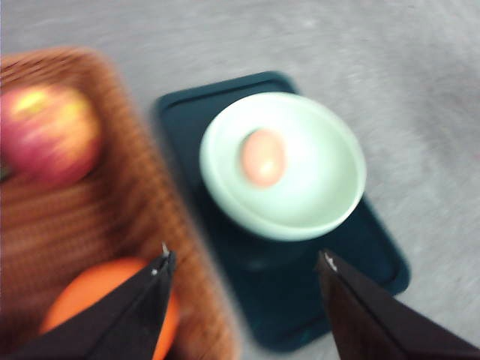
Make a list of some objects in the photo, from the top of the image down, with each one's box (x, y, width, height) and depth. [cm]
brown wooden tray: [0, 48, 239, 312], 27.5 cm
dark green tray: [154, 72, 256, 280], 29.7 cm
red apple: [1, 85, 100, 99], 23.7 cm
light green bowl: [200, 92, 166, 149], 33.0 cm
brown egg: [241, 129, 45, 59], 33.2 cm
orange round fruit: [40, 257, 139, 103], 21.1 cm

